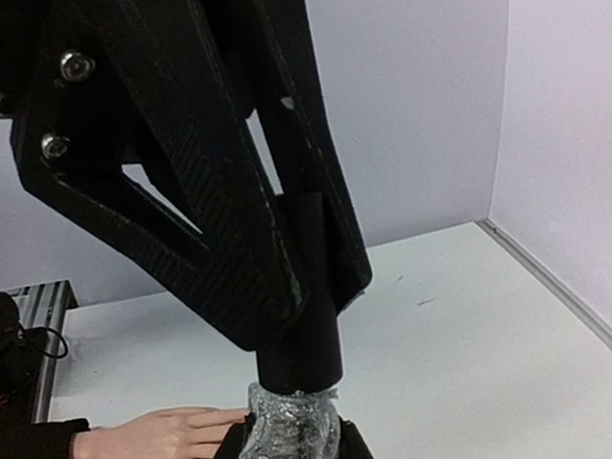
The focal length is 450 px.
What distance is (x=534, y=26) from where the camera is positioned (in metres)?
0.57

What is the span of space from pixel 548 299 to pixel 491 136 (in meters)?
0.29

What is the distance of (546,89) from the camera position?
58.3 cm

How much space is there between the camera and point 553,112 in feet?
1.90

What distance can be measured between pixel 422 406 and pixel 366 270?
1.444 feet

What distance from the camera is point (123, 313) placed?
61.7 cm

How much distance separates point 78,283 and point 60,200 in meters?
0.64

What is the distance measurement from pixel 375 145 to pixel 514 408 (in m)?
0.42

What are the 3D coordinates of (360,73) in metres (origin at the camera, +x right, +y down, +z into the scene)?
(0.078, -0.218, 0.602)

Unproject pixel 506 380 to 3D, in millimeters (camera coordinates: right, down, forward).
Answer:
(238, 180, 479)

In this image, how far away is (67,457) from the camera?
365mm

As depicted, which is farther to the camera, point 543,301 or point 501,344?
point 543,301

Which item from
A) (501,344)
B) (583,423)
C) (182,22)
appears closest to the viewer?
(182,22)

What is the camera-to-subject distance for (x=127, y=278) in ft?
2.17

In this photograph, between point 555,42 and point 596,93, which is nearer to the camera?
point 596,93

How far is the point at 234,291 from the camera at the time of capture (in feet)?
0.25

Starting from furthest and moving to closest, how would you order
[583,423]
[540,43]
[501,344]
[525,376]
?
[540,43] → [501,344] → [525,376] → [583,423]

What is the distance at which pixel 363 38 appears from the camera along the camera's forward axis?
57.6 centimetres

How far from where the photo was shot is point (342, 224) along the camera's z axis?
84 millimetres

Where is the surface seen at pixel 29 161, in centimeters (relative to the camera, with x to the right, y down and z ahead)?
(-6.5, -1.5, 9.1)

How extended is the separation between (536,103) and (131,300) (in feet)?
2.25

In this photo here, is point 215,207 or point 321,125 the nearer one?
point 215,207

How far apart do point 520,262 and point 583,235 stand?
4.76 inches
